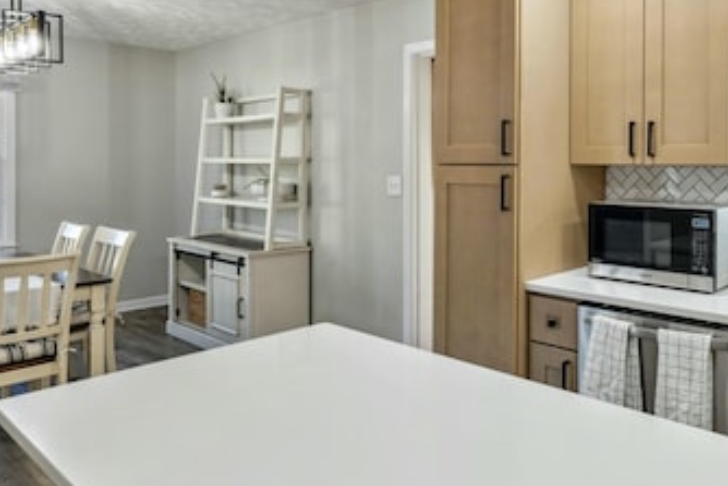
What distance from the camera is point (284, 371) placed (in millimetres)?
1527

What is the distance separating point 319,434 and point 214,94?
16.7ft

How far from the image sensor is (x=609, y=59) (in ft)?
8.23

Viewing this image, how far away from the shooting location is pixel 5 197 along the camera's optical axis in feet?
18.3

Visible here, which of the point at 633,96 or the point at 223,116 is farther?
the point at 223,116

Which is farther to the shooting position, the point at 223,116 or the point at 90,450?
the point at 223,116

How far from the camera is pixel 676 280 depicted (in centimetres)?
228

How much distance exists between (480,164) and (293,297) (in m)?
2.51

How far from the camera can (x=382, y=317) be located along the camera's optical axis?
169 inches

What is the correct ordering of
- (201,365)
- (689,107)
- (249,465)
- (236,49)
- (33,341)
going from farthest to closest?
(236,49), (33,341), (689,107), (201,365), (249,465)

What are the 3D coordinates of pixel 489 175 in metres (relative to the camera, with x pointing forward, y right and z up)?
(2.56, 0.51, 0.27)

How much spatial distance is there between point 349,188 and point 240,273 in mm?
931

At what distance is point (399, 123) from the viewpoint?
13.4 feet

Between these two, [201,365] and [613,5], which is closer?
[201,365]

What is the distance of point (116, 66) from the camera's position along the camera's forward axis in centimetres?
595

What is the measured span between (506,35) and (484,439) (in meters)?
1.76

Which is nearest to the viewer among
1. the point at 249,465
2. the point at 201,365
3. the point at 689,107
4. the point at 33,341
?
the point at 249,465

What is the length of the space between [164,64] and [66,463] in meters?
5.64

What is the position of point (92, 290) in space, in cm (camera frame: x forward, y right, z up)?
(379, -139, -23)

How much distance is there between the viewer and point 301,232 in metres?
4.91

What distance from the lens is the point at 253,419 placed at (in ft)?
4.10

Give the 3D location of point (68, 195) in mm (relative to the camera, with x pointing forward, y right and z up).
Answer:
(5853, -2357, 430)

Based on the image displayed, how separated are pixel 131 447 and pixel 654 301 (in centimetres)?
165
